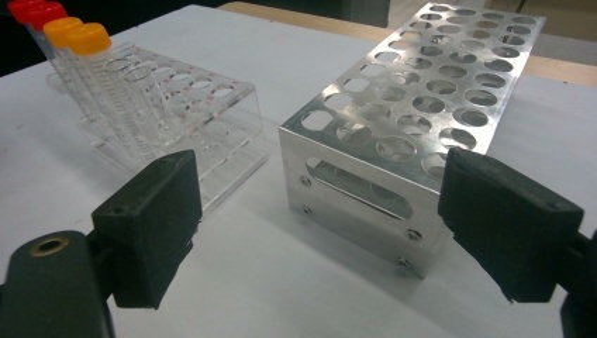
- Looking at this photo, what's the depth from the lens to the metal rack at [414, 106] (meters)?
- The metal rack at [414, 106] sits about 0.183 m away.
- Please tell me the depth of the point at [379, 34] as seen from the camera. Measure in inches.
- Its depth is about 19.0 in.
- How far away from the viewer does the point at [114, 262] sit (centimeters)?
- The depth is 6.7 cm.
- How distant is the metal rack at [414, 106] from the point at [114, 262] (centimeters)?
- I get 17.0 cm.
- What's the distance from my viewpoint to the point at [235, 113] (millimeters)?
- 222 mm or so.
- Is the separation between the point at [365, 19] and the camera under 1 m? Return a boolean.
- false
